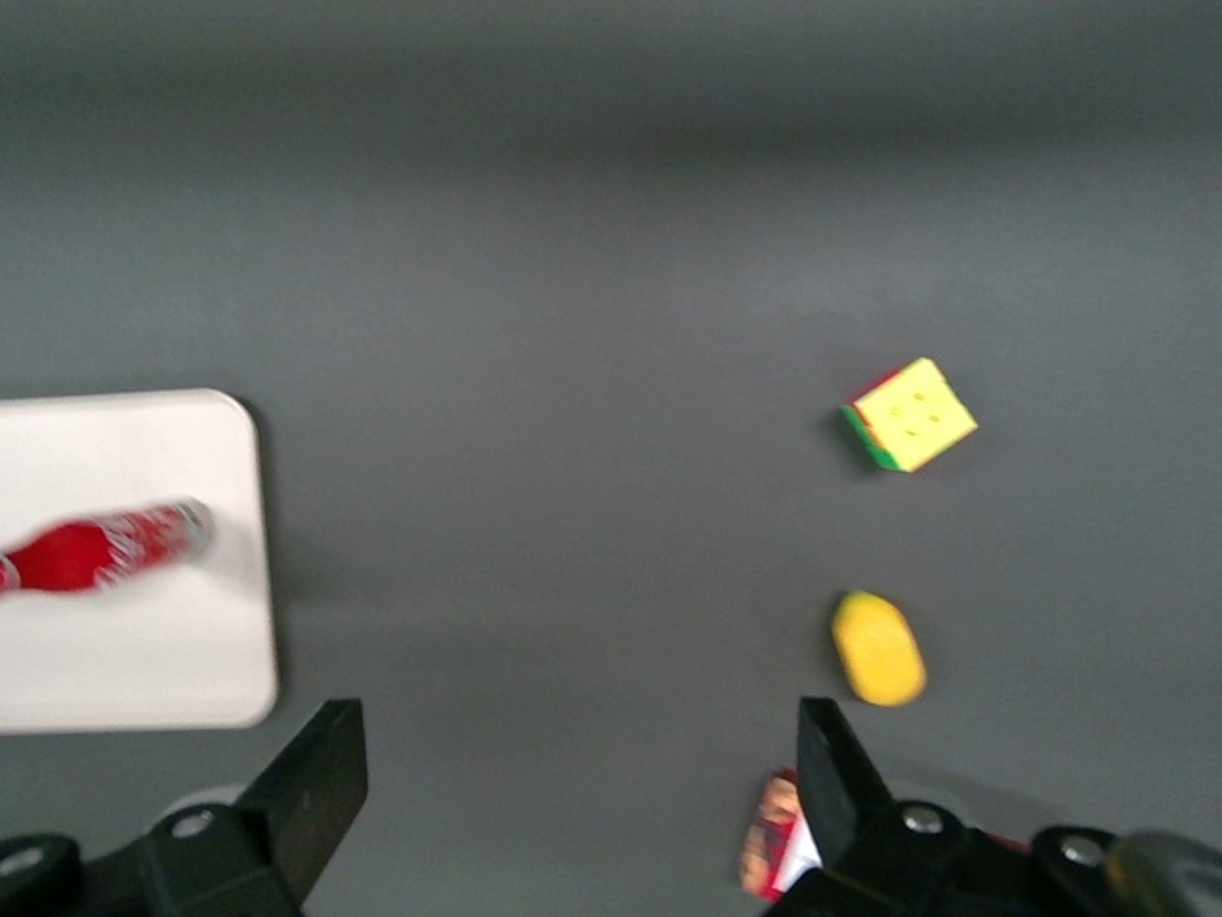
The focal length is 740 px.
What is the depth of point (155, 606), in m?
0.595
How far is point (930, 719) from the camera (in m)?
0.561
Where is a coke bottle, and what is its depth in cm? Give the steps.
Position in the image: (90, 553)
Edge pixels: (99, 514), (112, 585)
Apparent span = sqrt((112 - 99)^2 + (585 - 514)^2) = 72 px
True span ≈ 5.0 cm
Distance from the camera = focal length * true span / apparent span = 740 * 5.0 / 72 = 51.4 cm
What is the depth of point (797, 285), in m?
0.552
